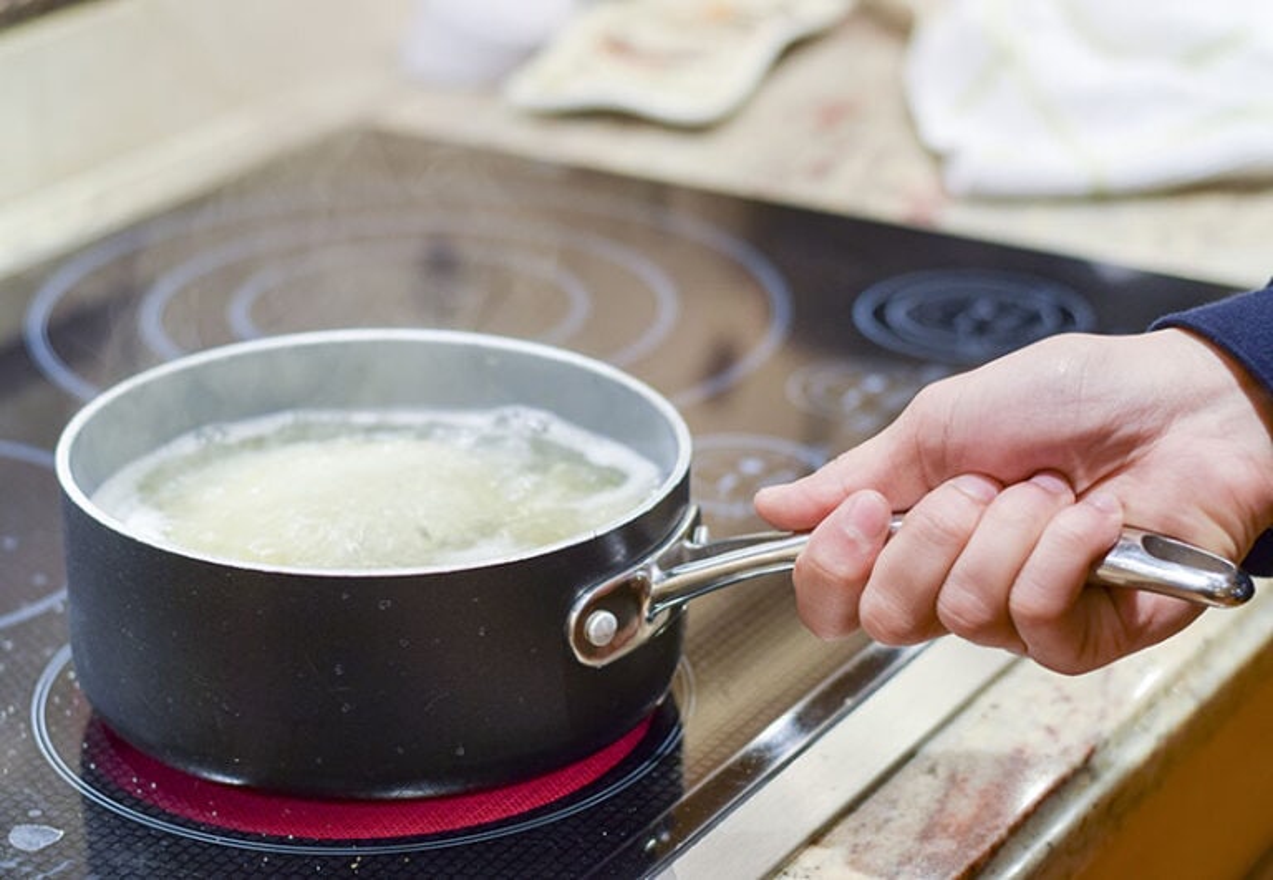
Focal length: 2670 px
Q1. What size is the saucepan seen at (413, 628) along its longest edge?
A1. about 0.343 m

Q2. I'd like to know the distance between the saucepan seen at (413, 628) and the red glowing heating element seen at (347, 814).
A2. about 0.078 m

